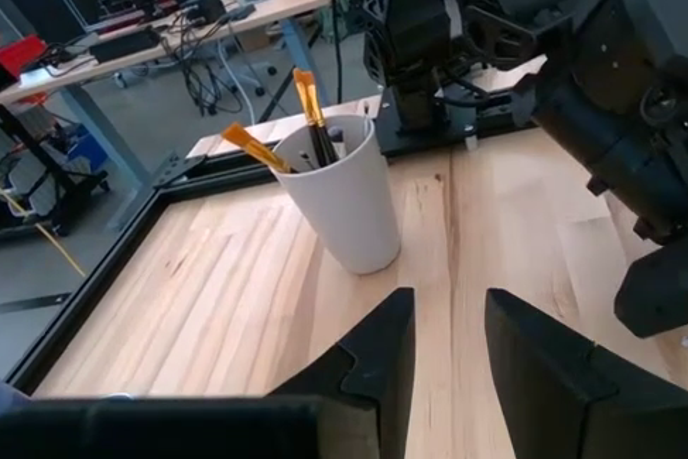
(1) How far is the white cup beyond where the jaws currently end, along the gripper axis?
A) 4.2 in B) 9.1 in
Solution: B) 9.1 in
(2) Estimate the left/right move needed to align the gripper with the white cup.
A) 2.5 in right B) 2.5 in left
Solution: B) 2.5 in left
